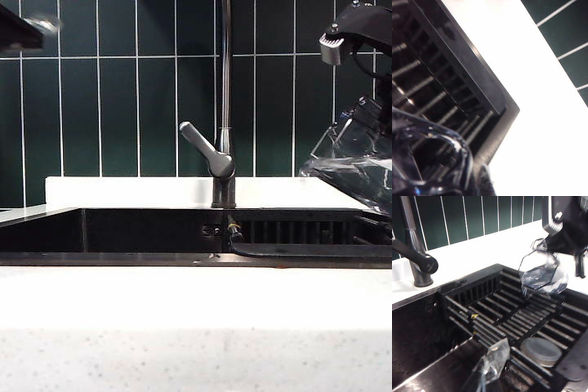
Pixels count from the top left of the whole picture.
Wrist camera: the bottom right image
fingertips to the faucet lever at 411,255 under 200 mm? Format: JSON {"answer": false}
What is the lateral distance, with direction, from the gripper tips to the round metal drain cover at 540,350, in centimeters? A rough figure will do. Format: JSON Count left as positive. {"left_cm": -8}
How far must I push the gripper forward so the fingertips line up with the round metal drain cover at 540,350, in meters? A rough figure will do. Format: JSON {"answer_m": 0.20}
